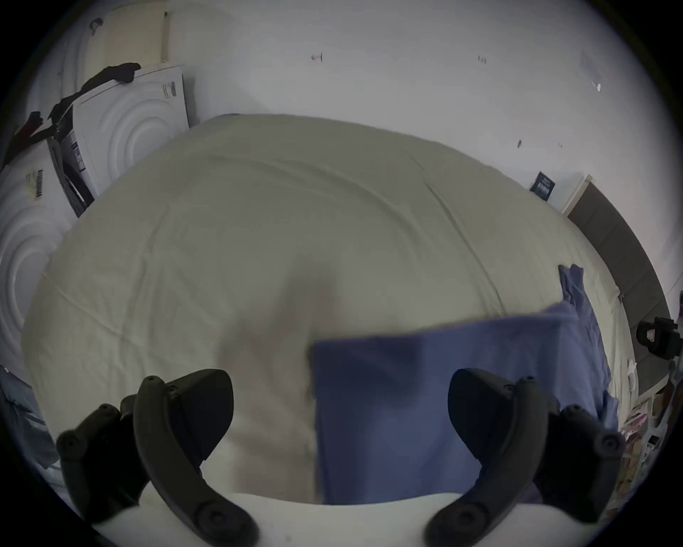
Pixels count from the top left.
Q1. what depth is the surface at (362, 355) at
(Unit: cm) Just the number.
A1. 14.7

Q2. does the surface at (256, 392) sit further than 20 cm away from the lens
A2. no

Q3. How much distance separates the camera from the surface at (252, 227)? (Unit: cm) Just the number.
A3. 20.9

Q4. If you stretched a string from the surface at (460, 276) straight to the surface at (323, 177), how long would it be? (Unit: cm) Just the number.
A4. 24.0

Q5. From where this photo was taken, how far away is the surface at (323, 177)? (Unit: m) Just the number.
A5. 0.290

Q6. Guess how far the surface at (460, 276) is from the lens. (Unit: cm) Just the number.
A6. 20.9

